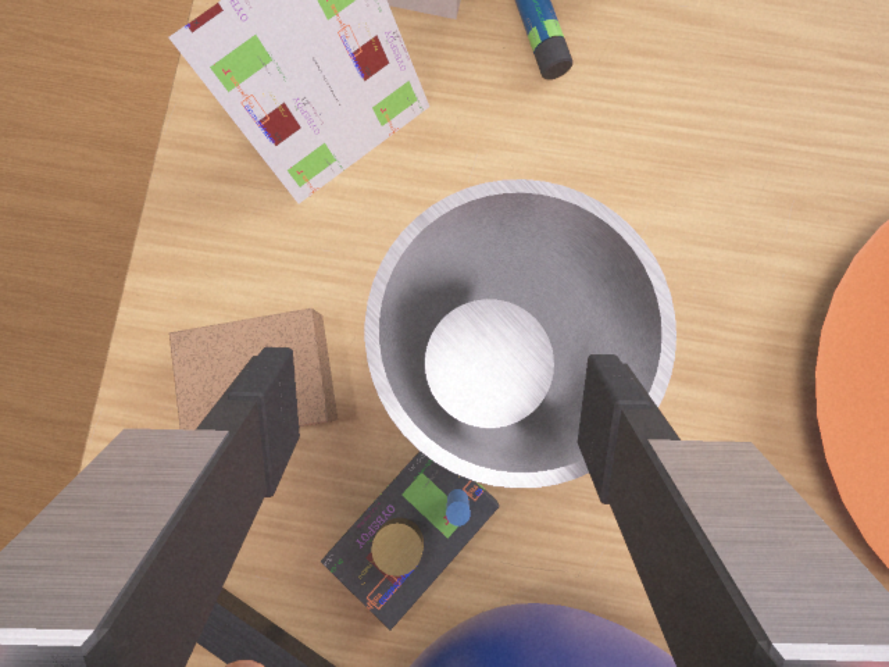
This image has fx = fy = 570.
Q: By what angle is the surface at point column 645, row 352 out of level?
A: Roughly 89 deg.
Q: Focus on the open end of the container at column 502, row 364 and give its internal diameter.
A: Roughly 7.5 cm.
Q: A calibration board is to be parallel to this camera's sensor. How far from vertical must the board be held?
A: Roughly 83 deg.
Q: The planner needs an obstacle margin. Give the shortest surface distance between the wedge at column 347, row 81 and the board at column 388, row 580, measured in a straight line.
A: Roughly 14.0 cm.
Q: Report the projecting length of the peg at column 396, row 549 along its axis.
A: Roughly 1.2 cm.
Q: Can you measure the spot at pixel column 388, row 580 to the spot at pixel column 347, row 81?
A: Roughly 23.3 cm.
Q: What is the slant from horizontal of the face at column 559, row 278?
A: Roughly 88 deg.
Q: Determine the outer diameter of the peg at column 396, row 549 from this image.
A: Roughly 2.2 cm.
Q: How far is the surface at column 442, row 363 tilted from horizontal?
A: Roughly 0 deg.
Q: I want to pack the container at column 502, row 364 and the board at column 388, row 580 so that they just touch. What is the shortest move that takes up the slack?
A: Roughly 1.1 cm.
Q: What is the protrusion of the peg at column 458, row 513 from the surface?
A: Roughly 3.2 cm.
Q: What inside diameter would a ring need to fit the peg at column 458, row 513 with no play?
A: Roughly 1.0 cm.
